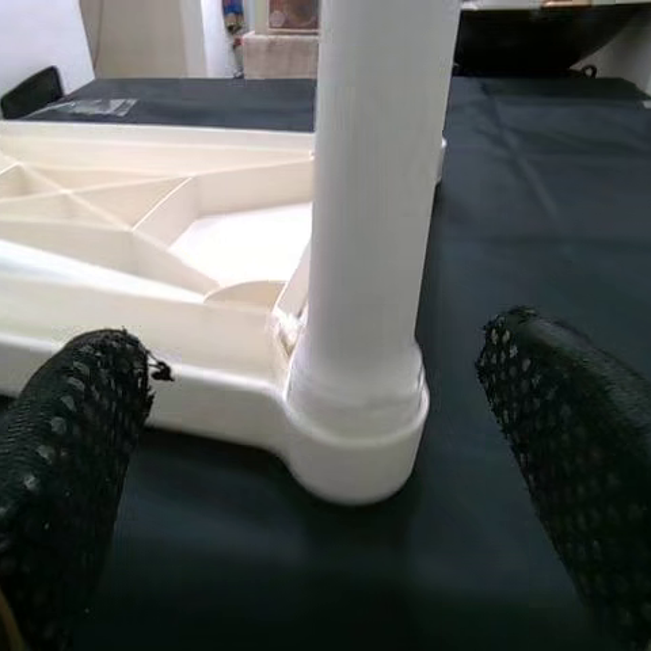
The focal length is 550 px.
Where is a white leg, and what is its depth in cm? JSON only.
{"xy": [357, 393], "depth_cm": 16.2}
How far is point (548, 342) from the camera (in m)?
0.082
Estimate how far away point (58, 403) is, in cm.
7.1
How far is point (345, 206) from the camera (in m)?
0.137
